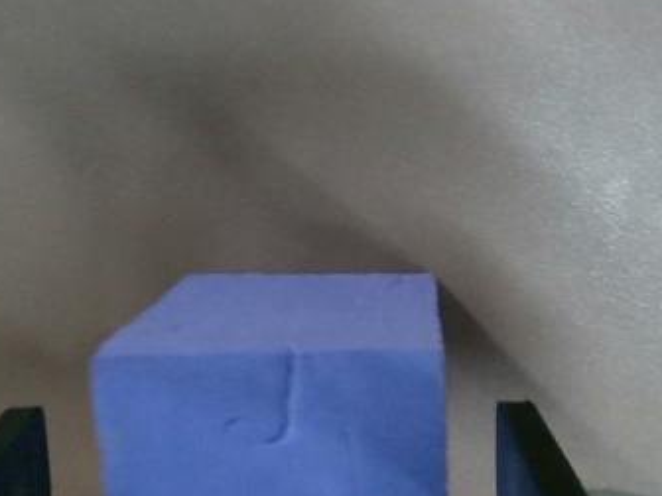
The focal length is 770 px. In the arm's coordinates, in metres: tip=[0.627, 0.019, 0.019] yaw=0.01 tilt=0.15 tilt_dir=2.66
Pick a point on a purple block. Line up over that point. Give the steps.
Purple block: pixel (272, 406)
Spot straight below the gripper: (273, 416)
Error right in the picture ≈ 0.008 m
Error up in the picture ≈ 0.018 m
Picture right, in the arm's axes = (cos(yaw), sin(yaw)) = (cos(0.01), sin(0.01)) = (1.000, 0.010)
Picture up, in the arm's axes = (-sin(yaw), cos(yaw)) = (-0.010, 1.000)
Move = error right × picture right + error up × picture up = 0.008 × (1.000, 0.010) + 0.018 × (-0.010, 1.000) = (0.008, 0.018) m
Goal = tip + move = (0.627, 0.019) + (0.008, 0.018) = (0.635, 0.037) m
Distance to move = √(0.008² + 0.018²) = 0.01970 m
Already lined up (within 0.02 m)? 0.01970 < 0.02, so yes
